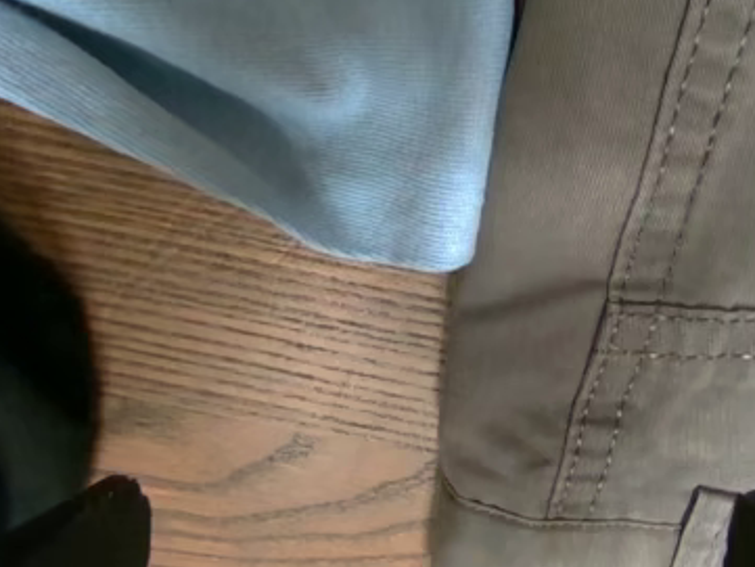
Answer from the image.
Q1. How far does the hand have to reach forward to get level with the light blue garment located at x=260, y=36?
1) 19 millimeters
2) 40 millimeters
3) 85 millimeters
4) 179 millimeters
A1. 2

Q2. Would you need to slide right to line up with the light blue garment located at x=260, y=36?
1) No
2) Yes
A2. 1

